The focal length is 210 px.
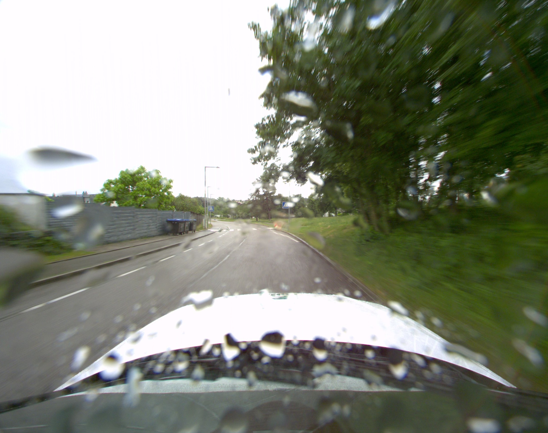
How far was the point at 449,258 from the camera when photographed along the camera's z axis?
4121 mm

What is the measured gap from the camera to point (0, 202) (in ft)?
25.2

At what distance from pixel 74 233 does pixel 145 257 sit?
12.3 feet

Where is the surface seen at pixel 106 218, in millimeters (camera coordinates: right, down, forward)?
(-9016, 145, 10784)

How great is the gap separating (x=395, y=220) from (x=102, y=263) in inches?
483

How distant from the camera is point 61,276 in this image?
5.52m

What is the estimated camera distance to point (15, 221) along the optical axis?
6771 mm

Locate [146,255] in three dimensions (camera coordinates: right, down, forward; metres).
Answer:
(-5.68, 1.73, 8.89)

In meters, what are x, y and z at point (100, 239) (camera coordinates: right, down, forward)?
(-9.02, 1.23, 10.46)

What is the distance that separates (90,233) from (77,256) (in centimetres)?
280

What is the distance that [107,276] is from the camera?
18.7ft

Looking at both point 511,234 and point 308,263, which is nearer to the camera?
point 511,234

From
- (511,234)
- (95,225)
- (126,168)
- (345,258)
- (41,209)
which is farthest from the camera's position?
(126,168)

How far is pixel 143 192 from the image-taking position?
63.8ft

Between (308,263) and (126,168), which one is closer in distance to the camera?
(308,263)

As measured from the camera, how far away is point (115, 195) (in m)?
19.0

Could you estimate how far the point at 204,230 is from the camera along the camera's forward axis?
24.7 m

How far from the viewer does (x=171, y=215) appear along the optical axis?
707 inches

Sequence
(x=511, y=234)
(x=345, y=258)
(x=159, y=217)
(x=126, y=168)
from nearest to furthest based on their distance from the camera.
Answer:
(x=511, y=234) < (x=345, y=258) < (x=159, y=217) < (x=126, y=168)

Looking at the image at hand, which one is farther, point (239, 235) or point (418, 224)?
point (239, 235)

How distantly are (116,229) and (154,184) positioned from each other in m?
10.9

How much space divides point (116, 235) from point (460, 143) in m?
15.0

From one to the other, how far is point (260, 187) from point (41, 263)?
6048 cm
